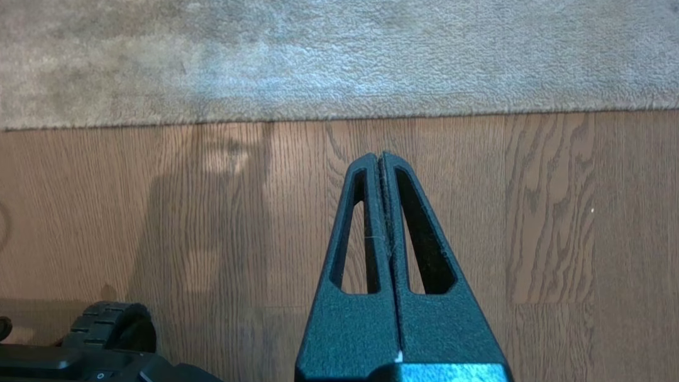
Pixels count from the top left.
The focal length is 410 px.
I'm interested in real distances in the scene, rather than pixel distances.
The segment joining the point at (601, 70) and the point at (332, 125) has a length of 378 millimeters.
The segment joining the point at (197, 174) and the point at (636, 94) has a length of 625 millimeters.
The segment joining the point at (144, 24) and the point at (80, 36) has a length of 96 millimeters.
